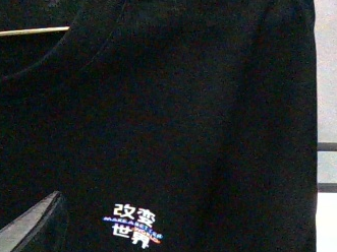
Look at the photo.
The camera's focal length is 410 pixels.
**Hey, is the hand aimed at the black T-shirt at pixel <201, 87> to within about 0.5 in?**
No

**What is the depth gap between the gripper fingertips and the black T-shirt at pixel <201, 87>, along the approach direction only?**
Counting only the direction the gripper points, the black T-shirt at pixel <201, 87> is ahead of the jaw tips by 14.6 cm.

